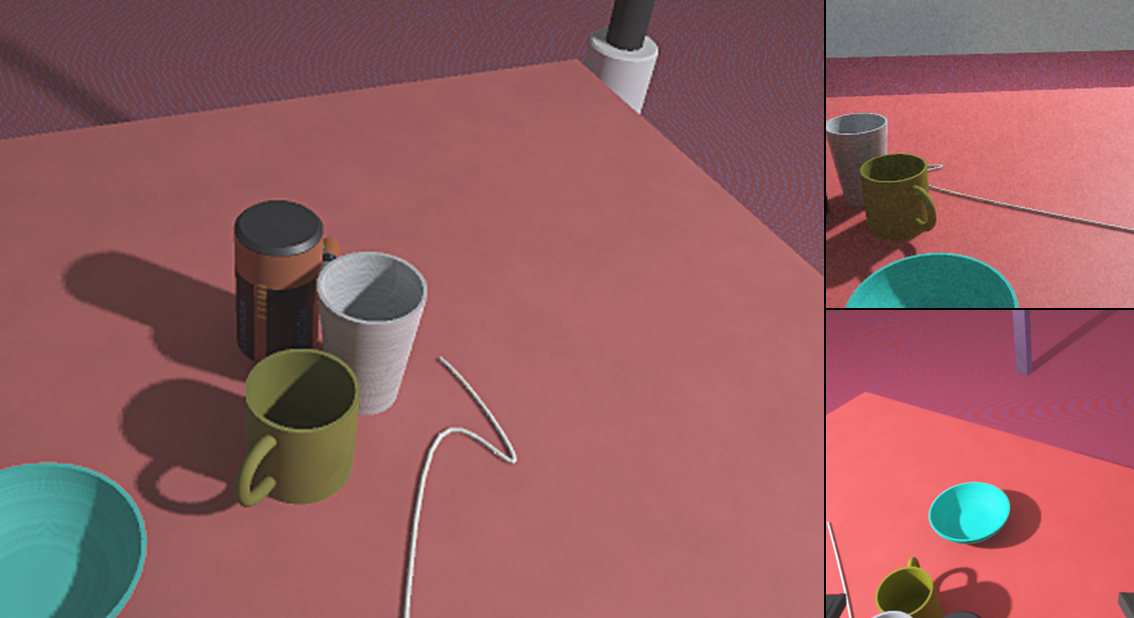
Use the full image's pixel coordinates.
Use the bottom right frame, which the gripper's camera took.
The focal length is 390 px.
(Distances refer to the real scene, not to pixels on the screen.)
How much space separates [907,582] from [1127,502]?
406 millimetres

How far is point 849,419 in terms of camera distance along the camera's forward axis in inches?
41.33

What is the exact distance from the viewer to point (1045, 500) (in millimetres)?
717

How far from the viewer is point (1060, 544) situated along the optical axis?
2.075 feet

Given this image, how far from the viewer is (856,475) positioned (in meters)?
0.848

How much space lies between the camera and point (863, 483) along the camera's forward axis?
824 mm

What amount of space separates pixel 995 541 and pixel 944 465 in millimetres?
244

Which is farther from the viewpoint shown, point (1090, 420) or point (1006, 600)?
point (1090, 420)

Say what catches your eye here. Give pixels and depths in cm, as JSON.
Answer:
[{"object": "bowl", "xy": [969, 512], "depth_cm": 71.1}, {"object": "mug", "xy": [910, 596], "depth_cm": 57.7}]

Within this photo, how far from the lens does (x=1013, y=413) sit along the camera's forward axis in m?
2.322

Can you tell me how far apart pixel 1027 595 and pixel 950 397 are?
6.966ft

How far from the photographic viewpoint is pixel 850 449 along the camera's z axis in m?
0.934

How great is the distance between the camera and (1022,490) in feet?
2.448

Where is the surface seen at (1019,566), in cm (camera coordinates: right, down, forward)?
(6.3, 16.3, 60.9)

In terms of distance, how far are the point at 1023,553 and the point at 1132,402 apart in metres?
1.889

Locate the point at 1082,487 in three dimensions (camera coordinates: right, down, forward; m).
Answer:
(0.195, 0.045, 0.732)
